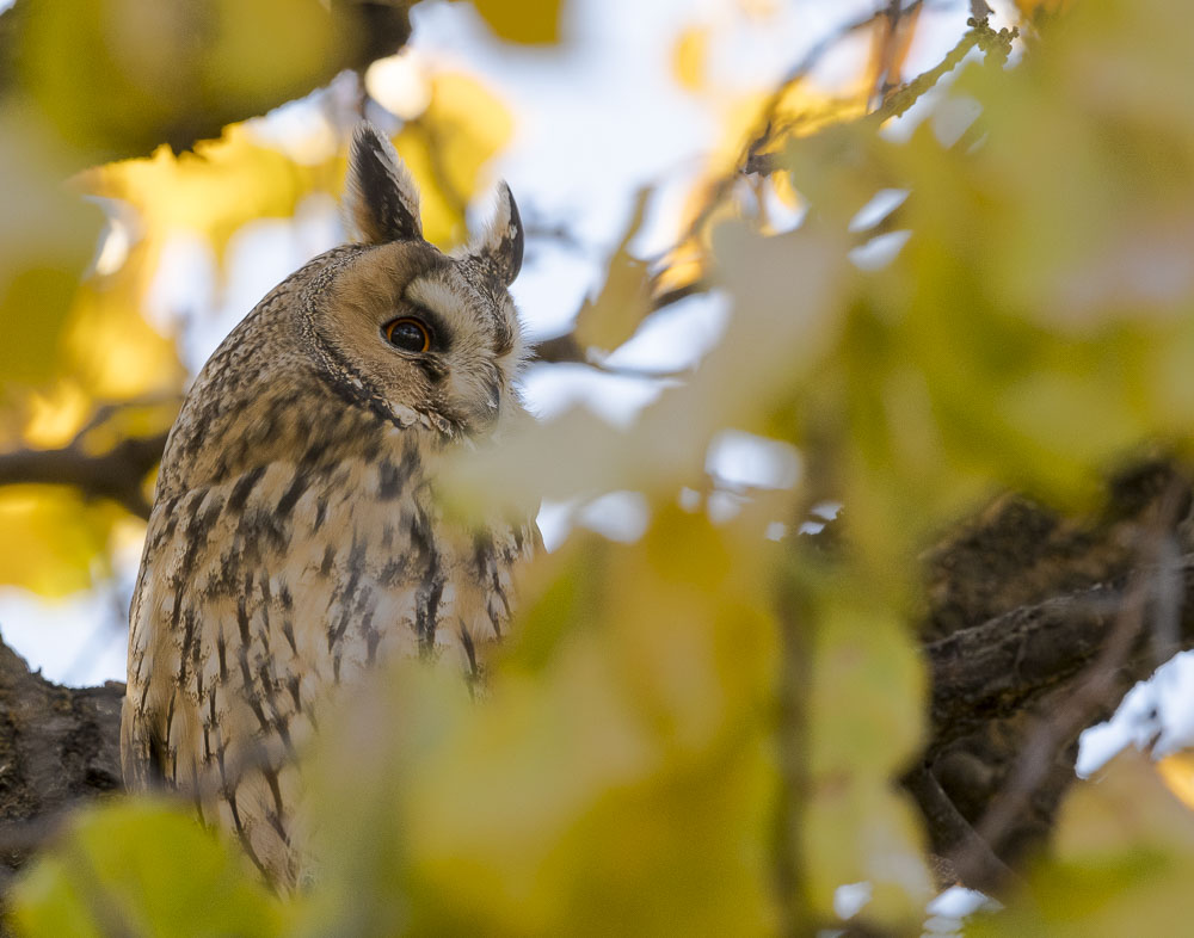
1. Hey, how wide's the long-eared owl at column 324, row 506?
about 5 inches
